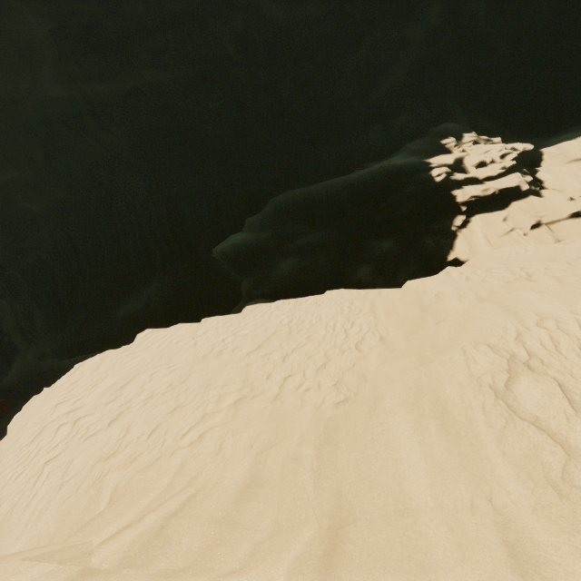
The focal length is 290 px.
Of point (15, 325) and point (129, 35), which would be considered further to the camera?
point (15, 325)

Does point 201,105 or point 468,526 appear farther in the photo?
point 201,105

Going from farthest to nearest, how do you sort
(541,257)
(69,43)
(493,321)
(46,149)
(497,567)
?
(46,149)
(69,43)
(541,257)
(493,321)
(497,567)

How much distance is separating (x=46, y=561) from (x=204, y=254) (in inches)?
858

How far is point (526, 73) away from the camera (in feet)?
62.1

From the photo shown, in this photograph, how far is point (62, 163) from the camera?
20438 millimetres

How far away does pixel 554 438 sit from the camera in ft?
7.71

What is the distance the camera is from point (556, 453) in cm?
227

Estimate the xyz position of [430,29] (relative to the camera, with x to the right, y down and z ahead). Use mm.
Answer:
(9121, -16972, 18891)

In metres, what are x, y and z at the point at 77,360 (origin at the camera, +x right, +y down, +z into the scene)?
(-20.32, 6.72, 27.73)

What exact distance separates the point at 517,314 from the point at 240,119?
850 inches

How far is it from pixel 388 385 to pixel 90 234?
86.3ft

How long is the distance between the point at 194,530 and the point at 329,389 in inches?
150

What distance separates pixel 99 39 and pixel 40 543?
24.2 metres

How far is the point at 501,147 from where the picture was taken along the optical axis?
16750 millimetres

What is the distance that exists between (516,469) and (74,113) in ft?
86.4

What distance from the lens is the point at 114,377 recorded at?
8.82 m

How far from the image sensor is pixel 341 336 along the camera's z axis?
851cm

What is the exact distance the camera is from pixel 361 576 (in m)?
1.99

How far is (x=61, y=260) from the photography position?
912 inches

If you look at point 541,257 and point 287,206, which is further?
point 287,206

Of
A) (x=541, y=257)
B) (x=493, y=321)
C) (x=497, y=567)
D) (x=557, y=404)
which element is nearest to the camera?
(x=497, y=567)

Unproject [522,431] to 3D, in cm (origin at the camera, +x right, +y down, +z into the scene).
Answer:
(199, 121, 249)
